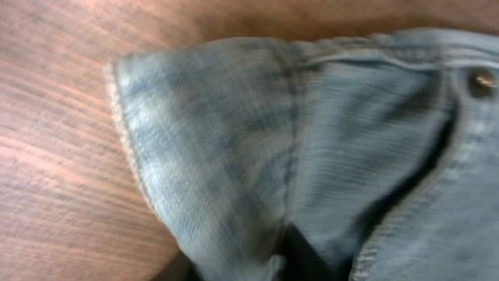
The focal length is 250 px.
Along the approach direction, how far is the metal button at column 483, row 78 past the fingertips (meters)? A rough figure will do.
Roughly 0.02 meters
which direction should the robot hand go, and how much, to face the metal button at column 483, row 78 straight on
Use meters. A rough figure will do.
Right: 0.09 meters; up: 0.05 meters
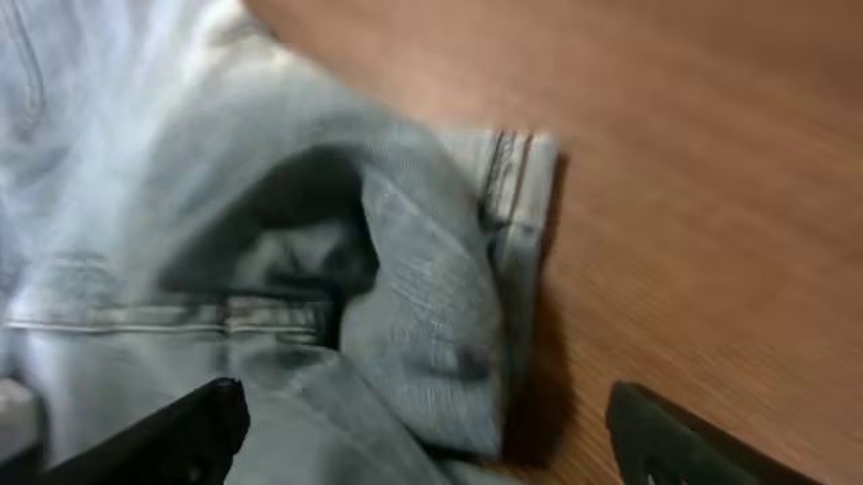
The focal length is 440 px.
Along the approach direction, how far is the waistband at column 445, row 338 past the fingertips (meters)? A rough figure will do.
Roughly 0.04 meters
